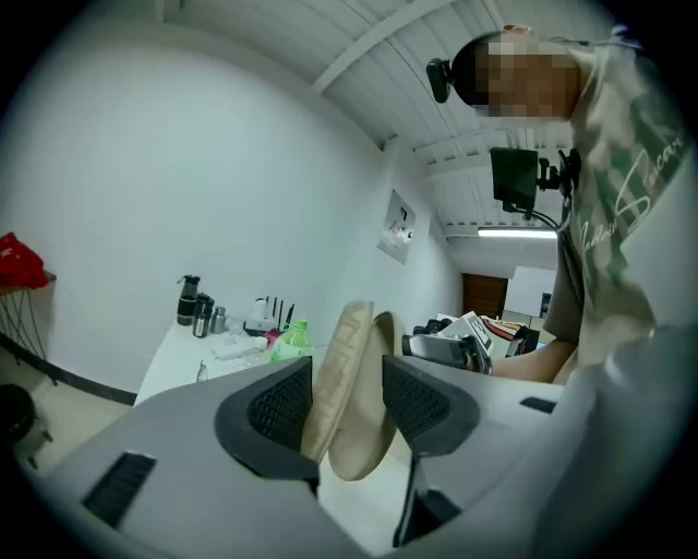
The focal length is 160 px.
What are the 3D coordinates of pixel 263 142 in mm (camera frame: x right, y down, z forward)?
(-563, -904, 838)

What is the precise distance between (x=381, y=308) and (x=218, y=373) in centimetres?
129.8

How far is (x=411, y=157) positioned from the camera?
1.559m

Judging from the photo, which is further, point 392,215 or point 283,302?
point 392,215

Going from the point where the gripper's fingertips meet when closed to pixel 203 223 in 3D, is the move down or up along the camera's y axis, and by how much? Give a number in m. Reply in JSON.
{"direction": "up", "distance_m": 0.366}

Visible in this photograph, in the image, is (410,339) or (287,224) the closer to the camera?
(410,339)

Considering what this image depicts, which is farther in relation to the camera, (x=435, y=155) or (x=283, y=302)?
(x=435, y=155)

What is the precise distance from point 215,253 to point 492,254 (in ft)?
13.896

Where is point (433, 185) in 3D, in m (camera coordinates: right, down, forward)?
(1.182, -1.298, 1.965)

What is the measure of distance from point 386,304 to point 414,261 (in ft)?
2.044

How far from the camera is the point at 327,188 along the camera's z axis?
3.914 ft

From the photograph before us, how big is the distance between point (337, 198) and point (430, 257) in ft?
6.668

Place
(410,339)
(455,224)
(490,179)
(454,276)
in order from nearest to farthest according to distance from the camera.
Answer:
(410,339)
(490,179)
(455,224)
(454,276)

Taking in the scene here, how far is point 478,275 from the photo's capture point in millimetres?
4059

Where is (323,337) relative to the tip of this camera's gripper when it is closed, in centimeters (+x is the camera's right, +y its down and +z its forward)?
(-21.9, 45.0, 122.9)

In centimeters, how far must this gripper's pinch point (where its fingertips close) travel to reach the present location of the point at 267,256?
105.3

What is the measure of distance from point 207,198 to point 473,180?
106.98 inches

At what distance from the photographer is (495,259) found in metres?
2.822

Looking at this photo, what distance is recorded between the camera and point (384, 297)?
1502 millimetres

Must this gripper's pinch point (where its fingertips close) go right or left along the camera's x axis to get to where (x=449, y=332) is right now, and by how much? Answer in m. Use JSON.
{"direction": "right", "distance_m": 0.138}

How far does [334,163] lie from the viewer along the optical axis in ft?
3.919

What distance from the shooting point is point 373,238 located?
52.93 inches

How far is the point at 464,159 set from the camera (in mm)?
1392

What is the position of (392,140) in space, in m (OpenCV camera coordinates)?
(0.484, -1.531, 1.481)

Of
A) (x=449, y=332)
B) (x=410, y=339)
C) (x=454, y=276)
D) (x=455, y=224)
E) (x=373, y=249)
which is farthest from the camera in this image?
(x=454, y=276)

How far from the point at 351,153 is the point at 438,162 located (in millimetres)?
1151

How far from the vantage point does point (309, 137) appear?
102.2cm
